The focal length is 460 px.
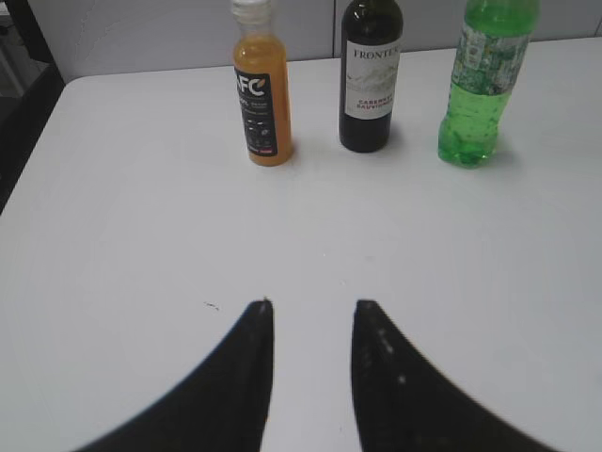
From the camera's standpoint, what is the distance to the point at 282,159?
1.748ft

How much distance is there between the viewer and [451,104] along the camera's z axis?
48.0cm

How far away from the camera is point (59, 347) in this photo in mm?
380

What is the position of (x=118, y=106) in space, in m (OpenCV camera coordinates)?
(-0.243, -0.139, 0.610)

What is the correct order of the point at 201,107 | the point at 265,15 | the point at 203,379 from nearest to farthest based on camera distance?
the point at 203,379, the point at 265,15, the point at 201,107

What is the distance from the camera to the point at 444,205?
48.7 centimetres

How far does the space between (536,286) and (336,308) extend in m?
0.182

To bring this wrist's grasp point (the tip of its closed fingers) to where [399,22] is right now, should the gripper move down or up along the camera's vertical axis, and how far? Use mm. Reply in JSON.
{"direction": "up", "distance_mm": 208}

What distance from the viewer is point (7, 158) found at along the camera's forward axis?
0.548 m

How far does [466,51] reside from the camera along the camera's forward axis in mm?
429

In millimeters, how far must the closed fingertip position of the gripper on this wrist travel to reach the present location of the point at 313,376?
260

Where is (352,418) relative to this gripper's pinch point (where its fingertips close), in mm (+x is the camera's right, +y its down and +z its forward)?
(33, 118, 220)

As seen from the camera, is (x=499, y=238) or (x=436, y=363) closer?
(x=436, y=363)

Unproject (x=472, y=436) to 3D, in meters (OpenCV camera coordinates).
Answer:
(0.023, 0.031, 0.064)

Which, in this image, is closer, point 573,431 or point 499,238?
point 573,431

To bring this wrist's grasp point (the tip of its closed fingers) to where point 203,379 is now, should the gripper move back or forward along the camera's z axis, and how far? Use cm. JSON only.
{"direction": "back", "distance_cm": 3.9}

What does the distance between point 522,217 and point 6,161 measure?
58.0 centimetres

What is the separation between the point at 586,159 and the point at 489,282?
0.762ft

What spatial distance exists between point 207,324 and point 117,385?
0.264 feet

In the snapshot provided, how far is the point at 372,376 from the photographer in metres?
0.092

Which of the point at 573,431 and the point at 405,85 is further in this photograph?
the point at 405,85

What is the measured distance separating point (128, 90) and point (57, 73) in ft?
0.418

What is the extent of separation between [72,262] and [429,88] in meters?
0.492

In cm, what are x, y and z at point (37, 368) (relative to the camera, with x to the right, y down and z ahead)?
(-21.0, 12.3, 36.7)

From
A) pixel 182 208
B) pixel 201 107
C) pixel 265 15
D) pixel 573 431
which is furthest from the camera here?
pixel 201 107

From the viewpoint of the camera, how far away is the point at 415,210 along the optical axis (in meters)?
0.483

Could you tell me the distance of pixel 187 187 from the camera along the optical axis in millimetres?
508
